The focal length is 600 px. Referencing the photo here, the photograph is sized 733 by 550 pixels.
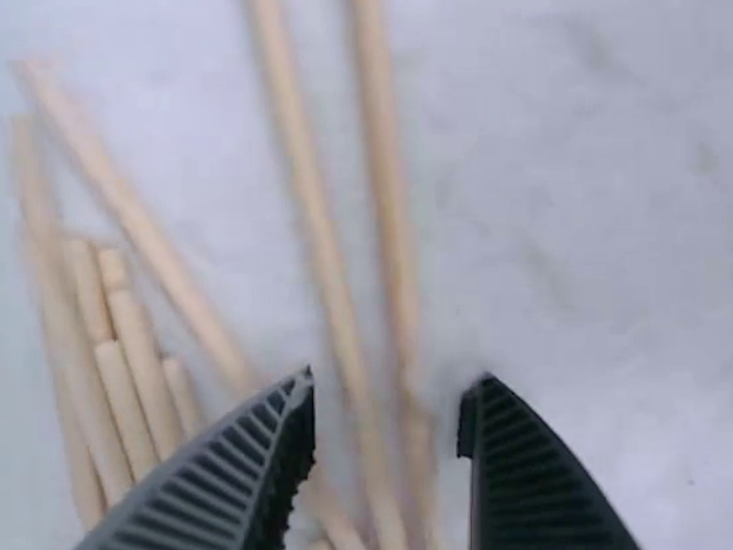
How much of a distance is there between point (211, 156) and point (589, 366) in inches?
3.32

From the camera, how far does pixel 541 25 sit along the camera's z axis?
0.346ft

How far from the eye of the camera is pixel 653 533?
129 mm

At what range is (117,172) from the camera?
0.378 ft

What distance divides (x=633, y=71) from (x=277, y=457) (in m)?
0.09

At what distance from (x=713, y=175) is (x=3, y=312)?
140mm

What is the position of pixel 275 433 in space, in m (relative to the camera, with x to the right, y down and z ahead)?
(-0.016, 0.028, 0.104)

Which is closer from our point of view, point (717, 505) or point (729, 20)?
point (729, 20)

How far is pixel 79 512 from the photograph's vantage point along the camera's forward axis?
5.25 inches

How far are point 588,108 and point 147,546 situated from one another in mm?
100

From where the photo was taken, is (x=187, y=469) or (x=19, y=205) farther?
(x=19, y=205)

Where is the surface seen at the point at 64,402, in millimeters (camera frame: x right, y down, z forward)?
(-65, 27, 128)

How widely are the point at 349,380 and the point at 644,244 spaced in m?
0.06

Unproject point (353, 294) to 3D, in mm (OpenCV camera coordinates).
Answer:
(-3, 4, 119)

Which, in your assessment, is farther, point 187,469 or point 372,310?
point 372,310

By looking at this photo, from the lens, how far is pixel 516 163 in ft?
0.36

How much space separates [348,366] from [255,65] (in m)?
0.06

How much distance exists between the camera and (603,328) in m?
0.12

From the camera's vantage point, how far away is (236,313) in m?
0.12

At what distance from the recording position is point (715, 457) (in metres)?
0.12

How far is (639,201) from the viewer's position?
112 mm
